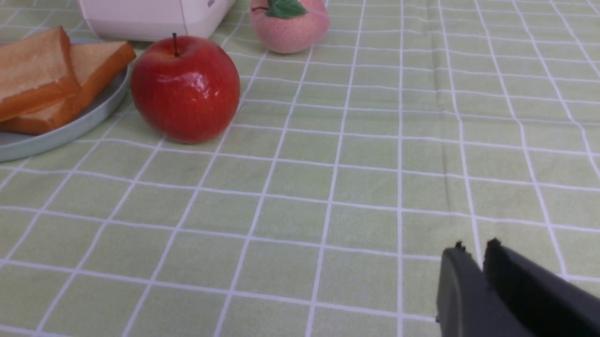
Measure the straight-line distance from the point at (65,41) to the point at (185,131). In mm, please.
Close to 173 mm.
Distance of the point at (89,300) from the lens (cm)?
About 24.2 cm.
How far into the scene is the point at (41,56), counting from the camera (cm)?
Depth: 36.5 cm.
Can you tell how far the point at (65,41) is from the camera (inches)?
Looks like 15.4 in.
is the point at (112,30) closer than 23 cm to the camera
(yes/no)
No.
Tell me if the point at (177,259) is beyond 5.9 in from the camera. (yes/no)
Yes.
